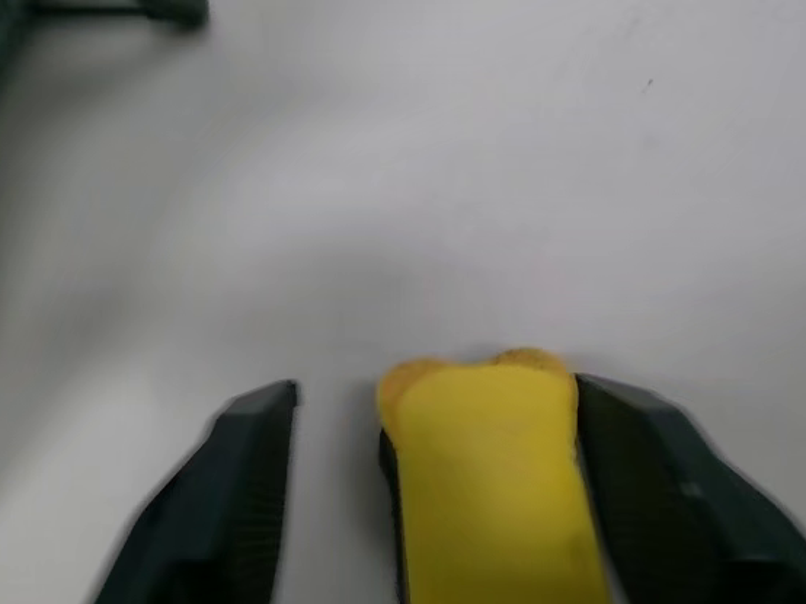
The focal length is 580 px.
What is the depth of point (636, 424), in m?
0.083
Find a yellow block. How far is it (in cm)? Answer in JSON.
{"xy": [504, 568], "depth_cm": 8.2}
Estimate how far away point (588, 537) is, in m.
0.086
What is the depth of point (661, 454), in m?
0.076
